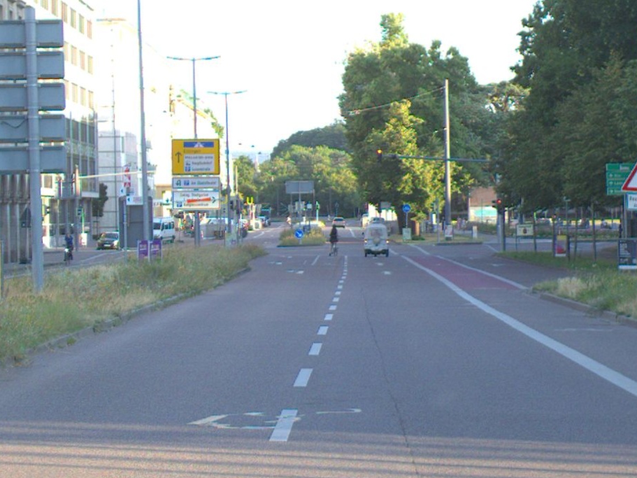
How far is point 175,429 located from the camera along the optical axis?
1886cm

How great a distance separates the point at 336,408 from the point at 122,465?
5.70 m

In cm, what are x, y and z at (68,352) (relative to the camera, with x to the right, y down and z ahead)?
(-298, 134, 2858)

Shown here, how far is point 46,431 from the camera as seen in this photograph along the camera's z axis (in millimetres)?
18627

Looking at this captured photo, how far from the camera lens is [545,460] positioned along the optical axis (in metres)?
16.7

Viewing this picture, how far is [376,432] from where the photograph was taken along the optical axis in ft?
61.6

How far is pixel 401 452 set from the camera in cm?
1710

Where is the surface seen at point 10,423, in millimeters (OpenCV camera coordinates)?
(-2498, 1484, 19421)

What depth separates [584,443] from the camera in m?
17.9

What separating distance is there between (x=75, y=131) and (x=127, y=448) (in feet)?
87.7

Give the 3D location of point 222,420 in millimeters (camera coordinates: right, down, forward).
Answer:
(-800, 1488, 19850)

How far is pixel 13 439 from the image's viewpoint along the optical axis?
17.8 m

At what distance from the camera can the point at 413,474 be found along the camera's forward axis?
50.8 feet

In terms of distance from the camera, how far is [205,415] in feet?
67.4

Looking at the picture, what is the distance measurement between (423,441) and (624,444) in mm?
1503

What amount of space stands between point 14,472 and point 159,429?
3.57 m
